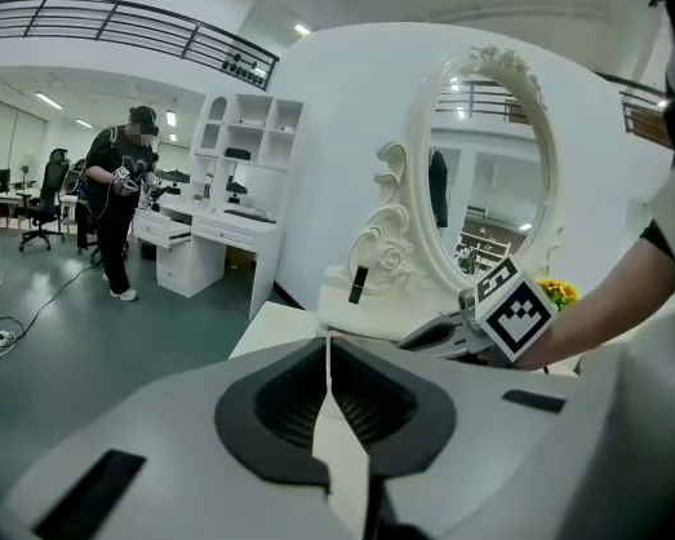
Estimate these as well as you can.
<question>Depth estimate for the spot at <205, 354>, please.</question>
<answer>41.2 inches.</answer>
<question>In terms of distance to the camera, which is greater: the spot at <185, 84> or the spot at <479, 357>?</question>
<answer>The spot at <185, 84>.</answer>
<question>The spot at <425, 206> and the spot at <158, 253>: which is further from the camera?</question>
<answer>The spot at <158, 253>.</answer>
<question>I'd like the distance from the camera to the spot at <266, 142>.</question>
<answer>56.0 inches.</answer>
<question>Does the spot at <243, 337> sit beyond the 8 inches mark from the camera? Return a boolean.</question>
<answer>True</answer>
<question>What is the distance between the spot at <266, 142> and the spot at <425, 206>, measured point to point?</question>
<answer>64.8 inches.</answer>
